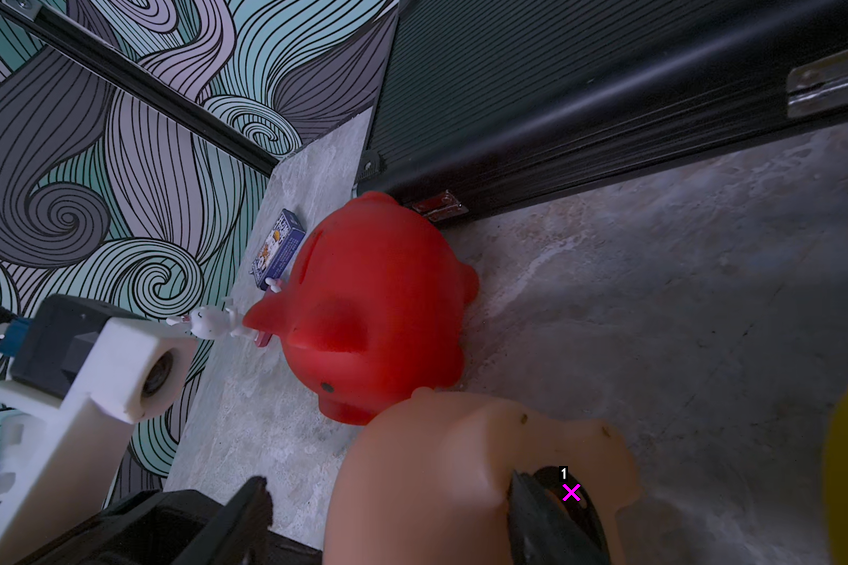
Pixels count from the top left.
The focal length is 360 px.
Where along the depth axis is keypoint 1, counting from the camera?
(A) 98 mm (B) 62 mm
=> (A)
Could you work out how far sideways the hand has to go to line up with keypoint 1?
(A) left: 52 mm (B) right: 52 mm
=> (B)
